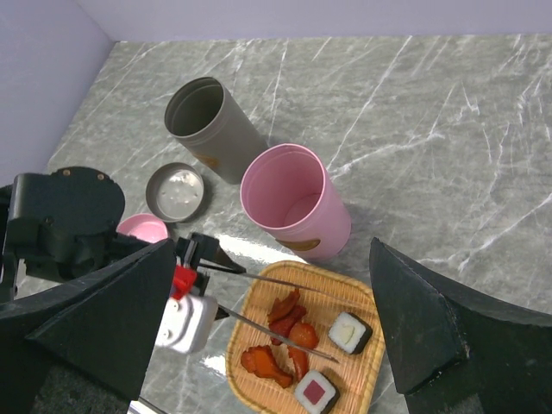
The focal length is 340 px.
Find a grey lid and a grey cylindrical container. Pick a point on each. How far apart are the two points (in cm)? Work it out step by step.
Grey lid: pixel (175, 190), depth ≈ 62.8 cm
Grey cylindrical container: pixel (202, 131), depth ≈ 46.2 cm
Gap in the image plane ≈ 11.5 cm
Depth gap = 62.8 − 46.2 = 16.6 cm
Distance = √(gap in the image plane² + depth gap²) = √(11.5² + 16.6²) = 20.2 cm
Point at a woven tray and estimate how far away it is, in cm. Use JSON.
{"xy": [354, 375], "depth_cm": 41.3}
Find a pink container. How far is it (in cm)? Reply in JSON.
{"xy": [290, 197], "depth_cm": 51.4}
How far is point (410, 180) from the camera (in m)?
0.50
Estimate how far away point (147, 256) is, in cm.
12.0
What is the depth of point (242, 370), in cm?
46.1
